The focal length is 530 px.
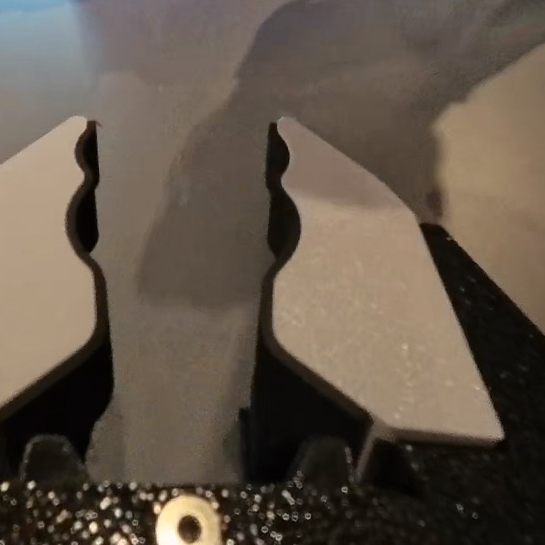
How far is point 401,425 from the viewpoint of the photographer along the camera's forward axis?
0.234ft

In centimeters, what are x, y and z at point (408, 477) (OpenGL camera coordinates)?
(1.4, -2.2, -6.9)

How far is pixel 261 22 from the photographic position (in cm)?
26.1

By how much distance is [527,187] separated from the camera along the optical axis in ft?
0.616

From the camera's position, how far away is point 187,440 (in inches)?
6.55

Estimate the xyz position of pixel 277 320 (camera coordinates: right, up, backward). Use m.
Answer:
(0.000, -0.006, -0.079)

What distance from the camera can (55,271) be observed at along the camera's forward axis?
0.262 feet

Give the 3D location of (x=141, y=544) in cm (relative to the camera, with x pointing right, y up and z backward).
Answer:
(-1.3, -2.4, -5.4)

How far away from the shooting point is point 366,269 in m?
0.089

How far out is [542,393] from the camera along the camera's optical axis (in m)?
0.077

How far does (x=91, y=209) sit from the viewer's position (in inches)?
3.87

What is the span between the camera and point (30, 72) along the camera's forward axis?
282mm
